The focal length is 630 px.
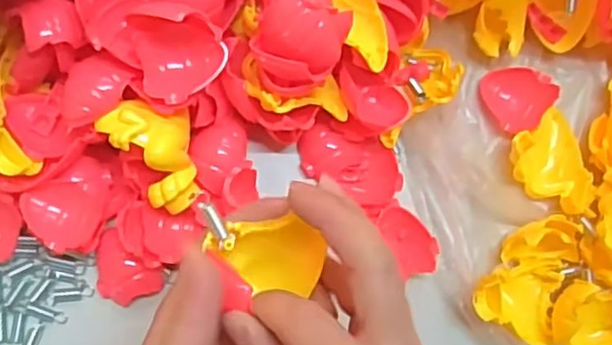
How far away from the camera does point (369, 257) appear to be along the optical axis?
0.241 metres

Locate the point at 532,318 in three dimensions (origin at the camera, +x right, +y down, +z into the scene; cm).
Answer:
(14.6, 9.5, 40.2)

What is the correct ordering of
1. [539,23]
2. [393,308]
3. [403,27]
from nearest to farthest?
1. [393,308]
2. [403,27]
3. [539,23]

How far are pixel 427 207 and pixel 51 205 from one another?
0.225 m

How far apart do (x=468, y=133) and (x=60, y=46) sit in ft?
0.803

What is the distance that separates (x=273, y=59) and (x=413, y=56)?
10.2 cm

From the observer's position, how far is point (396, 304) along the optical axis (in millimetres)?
242

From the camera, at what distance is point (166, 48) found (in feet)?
1.125

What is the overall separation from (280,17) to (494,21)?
0.138 meters

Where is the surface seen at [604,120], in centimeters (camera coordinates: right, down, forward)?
(18.5, -3.1, 40.6)

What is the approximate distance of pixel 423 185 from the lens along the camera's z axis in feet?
1.327

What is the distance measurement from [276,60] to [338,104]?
0.052 m

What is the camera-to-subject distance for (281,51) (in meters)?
0.342

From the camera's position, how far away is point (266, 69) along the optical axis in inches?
13.65

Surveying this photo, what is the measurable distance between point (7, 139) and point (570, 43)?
33.8 cm

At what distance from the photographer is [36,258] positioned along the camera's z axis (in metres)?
0.371

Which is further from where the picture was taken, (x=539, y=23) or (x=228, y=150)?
(x=539, y=23)

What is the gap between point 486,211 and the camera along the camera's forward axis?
0.412 meters

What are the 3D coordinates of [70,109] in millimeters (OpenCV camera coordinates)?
(-123, -31, 336)

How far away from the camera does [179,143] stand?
35.1cm

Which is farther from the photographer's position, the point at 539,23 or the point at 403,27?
the point at 539,23

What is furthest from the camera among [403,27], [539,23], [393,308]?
[539,23]
